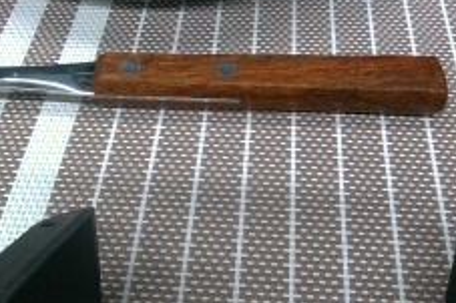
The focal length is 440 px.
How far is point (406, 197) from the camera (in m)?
0.114
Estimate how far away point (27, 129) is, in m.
0.125
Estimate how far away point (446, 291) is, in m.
0.101
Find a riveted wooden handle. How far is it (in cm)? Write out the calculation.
Location: (394, 85)
Opposite edges: (95, 80), (444, 85)
Span in the image = √((444 − 95)² + (85 − 80)²) = 349 px
Physical span ≈ 9.6 cm
Distance = focal length × physical span / span in the image = 440 × 9.6 / 349 = 12.1 cm
